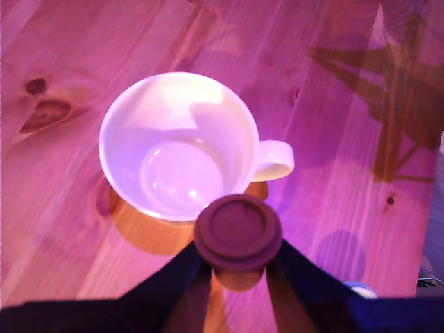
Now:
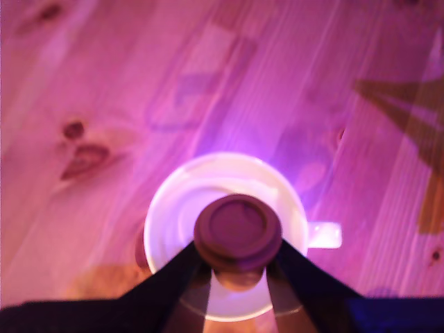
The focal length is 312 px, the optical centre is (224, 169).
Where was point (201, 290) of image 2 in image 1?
on the gripper
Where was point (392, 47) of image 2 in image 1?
[339, 20]
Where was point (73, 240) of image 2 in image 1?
[32, 190]
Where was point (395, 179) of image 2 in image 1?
[348, 132]
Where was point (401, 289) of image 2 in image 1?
[359, 234]
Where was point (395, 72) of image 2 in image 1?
[343, 41]
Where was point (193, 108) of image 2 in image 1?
[156, 68]
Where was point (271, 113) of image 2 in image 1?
[231, 74]
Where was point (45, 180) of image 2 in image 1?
[4, 133]
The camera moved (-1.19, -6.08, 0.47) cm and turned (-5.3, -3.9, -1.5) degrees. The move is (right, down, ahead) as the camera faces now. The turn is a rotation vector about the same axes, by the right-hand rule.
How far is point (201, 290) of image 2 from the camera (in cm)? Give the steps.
In image 1: it moves with the camera, so can't triangulate
Depth ≈ 10.1 cm
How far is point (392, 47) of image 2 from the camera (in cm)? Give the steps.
In image 1: (339, 20)
Lens distortion: small
Corrected for the turn = (339, 20) rotated by (5.3, 3.9, 1.5) degrees = (375, -19)
Shift in y = -19 - 47 = -66 px
Pixels from centre = -19 - 169 = -188 px
Depth = (focal length · move down - pixels from centre · move ahead) / shift = (312 · (-6.08) - (-188) · 0.47) / (-66) = (-1896.96 - (-88.36)) / (-66) = -1808.6 / (-66) = 27.4 cm
